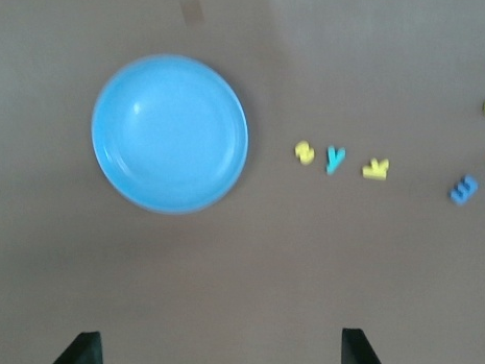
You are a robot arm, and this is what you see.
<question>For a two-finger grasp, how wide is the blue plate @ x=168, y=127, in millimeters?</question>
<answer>197</answer>
